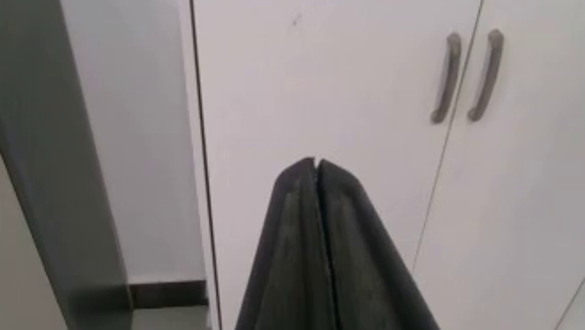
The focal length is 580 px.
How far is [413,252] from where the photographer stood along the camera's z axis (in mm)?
722

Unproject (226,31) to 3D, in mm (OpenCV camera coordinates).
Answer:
(-57, -112, 501)

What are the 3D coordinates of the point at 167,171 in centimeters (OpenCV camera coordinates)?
(-20.6, 1.0, 95.6)

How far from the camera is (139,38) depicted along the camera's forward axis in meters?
0.806

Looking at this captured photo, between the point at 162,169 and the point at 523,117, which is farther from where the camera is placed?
the point at 162,169

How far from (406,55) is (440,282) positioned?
35.0 cm

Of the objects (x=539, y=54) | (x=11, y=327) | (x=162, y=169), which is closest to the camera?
(x=539, y=54)

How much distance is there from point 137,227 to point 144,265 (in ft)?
0.329

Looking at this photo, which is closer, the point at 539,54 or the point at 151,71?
the point at 539,54

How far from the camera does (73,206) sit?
2.509ft

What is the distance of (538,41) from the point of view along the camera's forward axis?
549 mm

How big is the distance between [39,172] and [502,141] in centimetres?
49.5

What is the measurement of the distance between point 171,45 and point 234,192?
290mm

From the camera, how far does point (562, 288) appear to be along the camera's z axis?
0.803 meters

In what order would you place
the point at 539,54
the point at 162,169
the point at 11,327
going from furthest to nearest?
the point at 162,169
the point at 11,327
the point at 539,54

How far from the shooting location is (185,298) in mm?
1156

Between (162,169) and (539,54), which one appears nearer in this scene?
(539,54)

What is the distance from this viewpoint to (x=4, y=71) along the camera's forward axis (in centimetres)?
54.9

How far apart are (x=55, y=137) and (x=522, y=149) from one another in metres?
0.532

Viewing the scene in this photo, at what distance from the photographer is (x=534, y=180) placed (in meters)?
0.663

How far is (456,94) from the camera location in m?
0.578

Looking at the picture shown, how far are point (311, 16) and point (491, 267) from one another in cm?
42.9

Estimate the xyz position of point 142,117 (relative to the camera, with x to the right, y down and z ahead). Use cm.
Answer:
(-22.7, -7.0, 88.6)
